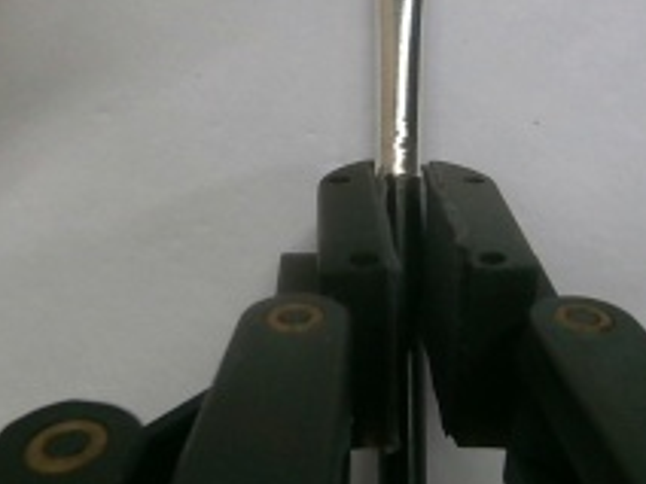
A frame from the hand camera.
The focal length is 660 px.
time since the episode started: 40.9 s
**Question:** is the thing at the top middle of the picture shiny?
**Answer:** yes, it's shiny and silver.

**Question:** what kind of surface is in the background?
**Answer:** a plain, pale surface

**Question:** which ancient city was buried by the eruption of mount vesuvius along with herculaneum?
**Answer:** pompeii

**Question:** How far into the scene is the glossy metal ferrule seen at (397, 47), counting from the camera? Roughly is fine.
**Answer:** 11 centimeters

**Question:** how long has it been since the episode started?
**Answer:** it's been 40.9 s since the episode started.

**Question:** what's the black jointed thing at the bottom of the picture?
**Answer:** gripper

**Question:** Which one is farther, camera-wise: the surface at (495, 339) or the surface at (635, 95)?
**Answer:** the surface at (635, 95)

